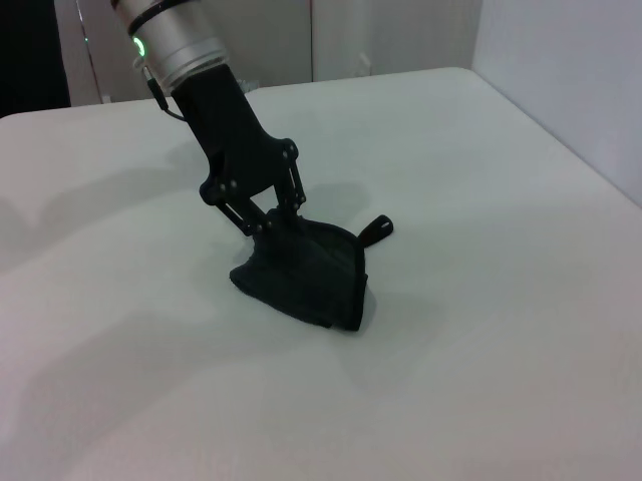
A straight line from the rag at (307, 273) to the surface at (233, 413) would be 0.12 m long.
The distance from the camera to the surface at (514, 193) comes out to 0.59 m.
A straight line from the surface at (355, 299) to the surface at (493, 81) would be 0.46 m long.
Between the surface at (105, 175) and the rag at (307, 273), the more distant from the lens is the surface at (105, 175).
